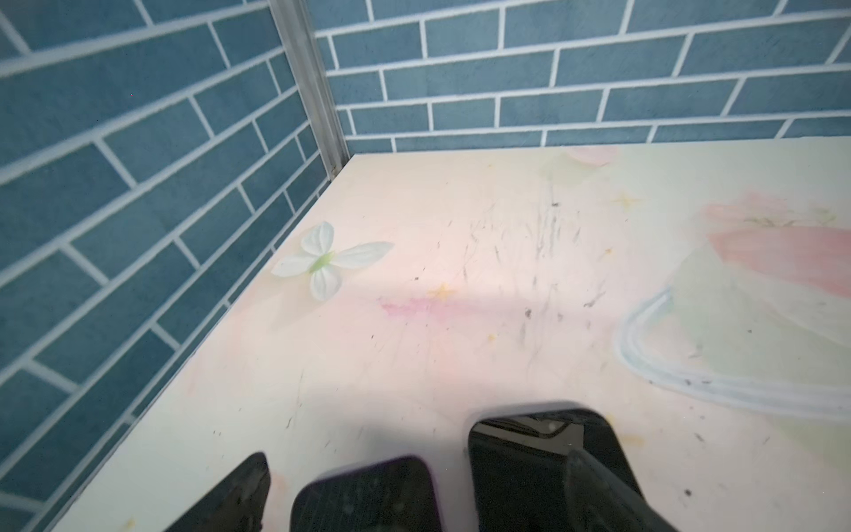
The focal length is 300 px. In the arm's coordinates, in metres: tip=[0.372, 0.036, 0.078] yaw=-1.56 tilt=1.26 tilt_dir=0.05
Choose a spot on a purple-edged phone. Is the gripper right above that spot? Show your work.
Purple-edged phone: at (364, 498)
Where the gripper would land: (428, 513)
Gap right in the image ≈ -0.032 m
Gap up in the image ≈ 0.007 m
Image right, in the arm's axes = (cos(yaw), sin(yaw)) = (cos(-1.56), sin(-1.56)) = (0.011, -1.000)
Image up, in the arm's axes = (-sin(yaw), cos(yaw)) = (1.000, 0.011)
Move = gap right × image right + gap up × image up = -0.032 × (0.011, -1.000) + 0.007 × (1.000, 0.011) = (0.007, 0.032) m
New position = tip + move = (0.372, 0.036) + (0.007, 0.032) = (0.379, 0.068) m
Length of the move = √(0.007² + 0.032²) = 0.033 m
Lined up (within 0.02 m)? 0.033 ≥ 0.02, so no
